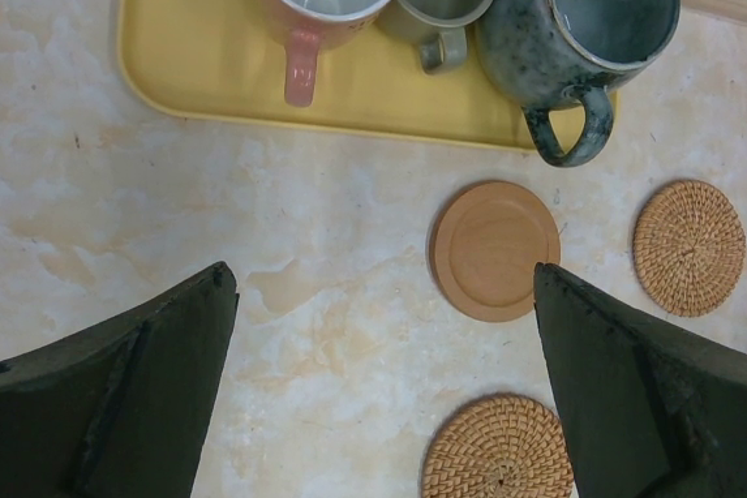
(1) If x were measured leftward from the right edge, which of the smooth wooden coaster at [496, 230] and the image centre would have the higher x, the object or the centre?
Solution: the centre
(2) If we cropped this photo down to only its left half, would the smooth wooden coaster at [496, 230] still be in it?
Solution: no
